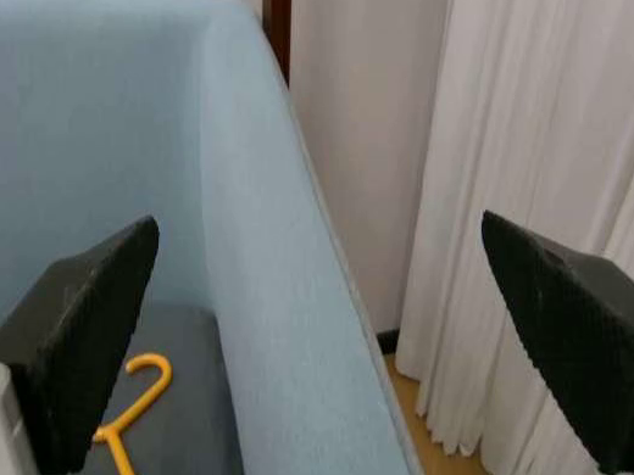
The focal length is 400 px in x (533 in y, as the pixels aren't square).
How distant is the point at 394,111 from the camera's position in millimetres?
929

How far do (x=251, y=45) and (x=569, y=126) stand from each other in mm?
502

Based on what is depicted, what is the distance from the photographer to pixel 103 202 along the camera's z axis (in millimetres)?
583

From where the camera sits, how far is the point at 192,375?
0.500m

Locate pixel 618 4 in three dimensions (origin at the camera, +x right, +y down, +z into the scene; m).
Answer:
(0.403, -0.235, 0.555)

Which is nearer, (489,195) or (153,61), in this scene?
(153,61)

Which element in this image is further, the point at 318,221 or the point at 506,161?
the point at 506,161

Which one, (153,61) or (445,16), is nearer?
(153,61)

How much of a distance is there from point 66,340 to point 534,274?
4.27 inches

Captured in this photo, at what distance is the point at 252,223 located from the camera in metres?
0.372

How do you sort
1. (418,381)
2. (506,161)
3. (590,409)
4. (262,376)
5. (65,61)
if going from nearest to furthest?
(590,409) < (262,376) < (65,61) < (506,161) < (418,381)

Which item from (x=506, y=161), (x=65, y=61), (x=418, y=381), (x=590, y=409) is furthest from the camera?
(x=418, y=381)

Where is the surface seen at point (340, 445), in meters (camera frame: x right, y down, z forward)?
(0.015, 0.103, 0.263)

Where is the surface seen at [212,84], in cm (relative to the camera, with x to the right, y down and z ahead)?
(-14.2, -15.6, 52.3)

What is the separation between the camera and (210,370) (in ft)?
1.689

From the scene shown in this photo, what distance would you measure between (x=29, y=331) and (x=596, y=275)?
0.392 ft

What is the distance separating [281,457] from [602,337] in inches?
8.85

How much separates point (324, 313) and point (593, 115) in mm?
525

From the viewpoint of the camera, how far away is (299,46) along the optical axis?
0.801 m

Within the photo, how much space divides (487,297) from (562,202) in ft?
0.669

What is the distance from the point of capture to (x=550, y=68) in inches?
25.79

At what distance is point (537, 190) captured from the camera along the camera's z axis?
2.334 feet

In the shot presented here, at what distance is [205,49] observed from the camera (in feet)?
1.847
